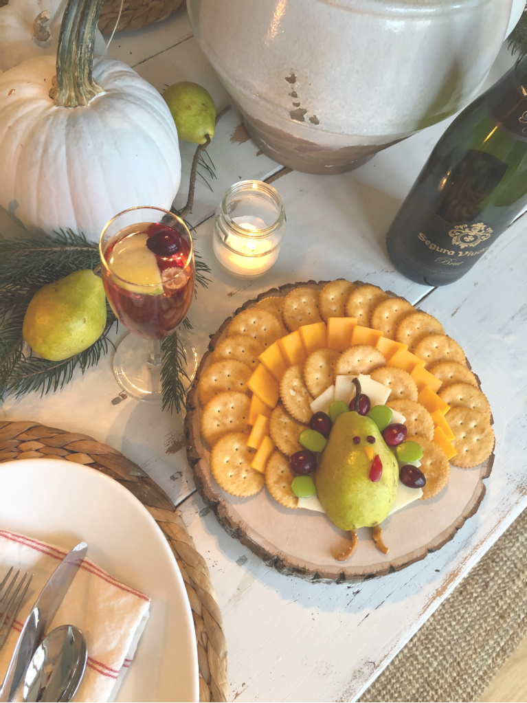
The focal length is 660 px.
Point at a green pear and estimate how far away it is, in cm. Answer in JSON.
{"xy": [354, 474], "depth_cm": 44.5}
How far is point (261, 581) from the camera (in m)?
0.49
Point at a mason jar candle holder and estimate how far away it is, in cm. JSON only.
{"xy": [249, 229], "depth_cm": 53.7}
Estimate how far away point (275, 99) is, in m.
0.45
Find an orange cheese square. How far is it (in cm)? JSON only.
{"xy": [264, 386], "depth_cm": 49.6}
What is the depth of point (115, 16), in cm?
61.9
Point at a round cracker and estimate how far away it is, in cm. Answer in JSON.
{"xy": [236, 465], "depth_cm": 47.8}
